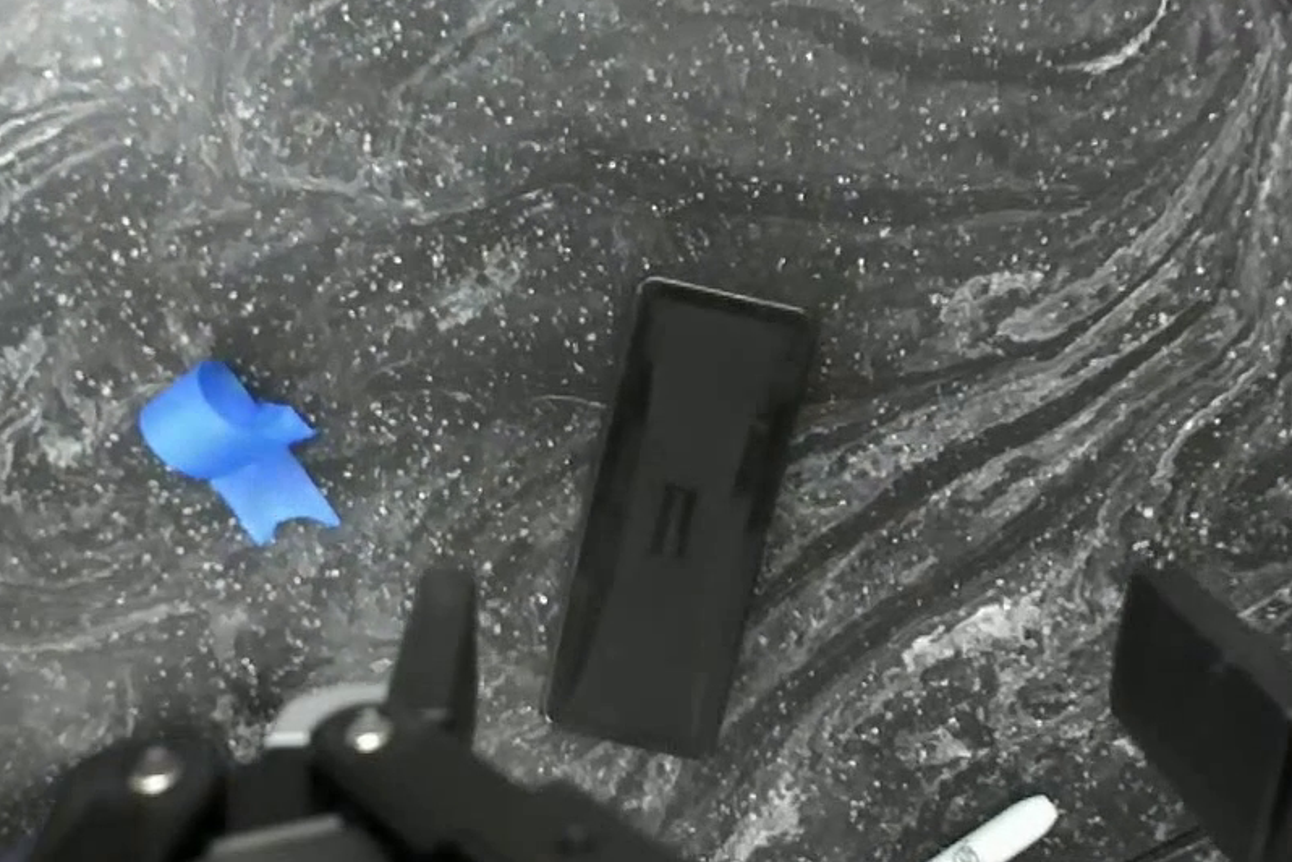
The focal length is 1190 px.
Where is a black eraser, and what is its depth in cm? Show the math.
Position in the image: (716, 362)
Opposite edges: (624, 740), (732, 293)
Apparent size = √((732 - 624)² + (740 - 293)²) = 460 px
Real size ≈ 13.1 cm
Distance = focal length · real size / apparent size = 1190 · 13.1 / 460 = 33.9 cm
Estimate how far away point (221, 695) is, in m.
0.349
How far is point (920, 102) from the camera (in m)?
0.315
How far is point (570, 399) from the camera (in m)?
0.332
